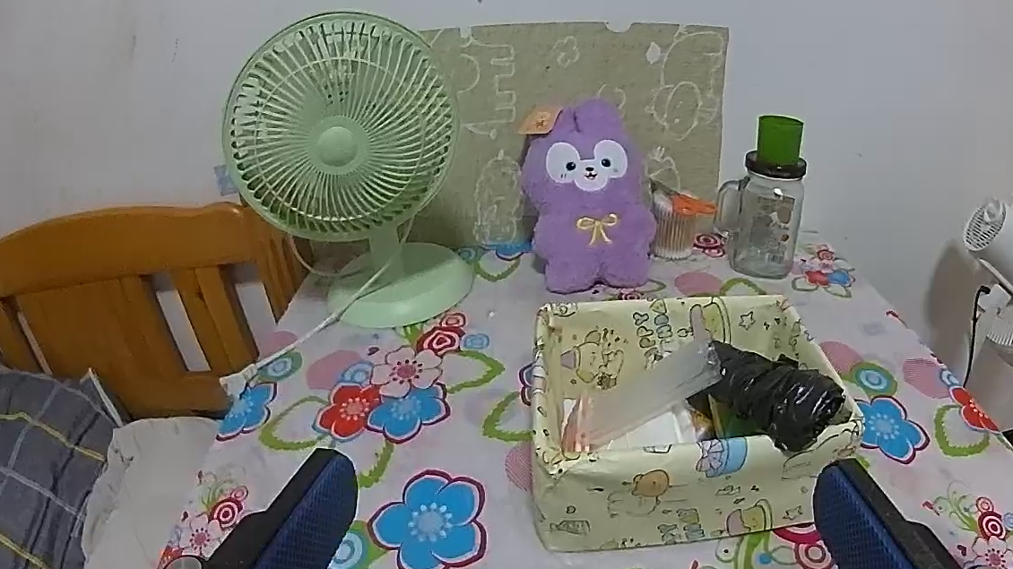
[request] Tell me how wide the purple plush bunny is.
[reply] 118 mm, roughly.
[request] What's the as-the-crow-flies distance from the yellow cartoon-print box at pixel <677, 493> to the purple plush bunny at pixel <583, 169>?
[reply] The distance is about 395 mm.
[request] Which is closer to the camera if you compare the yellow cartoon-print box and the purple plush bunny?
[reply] The yellow cartoon-print box is closest.
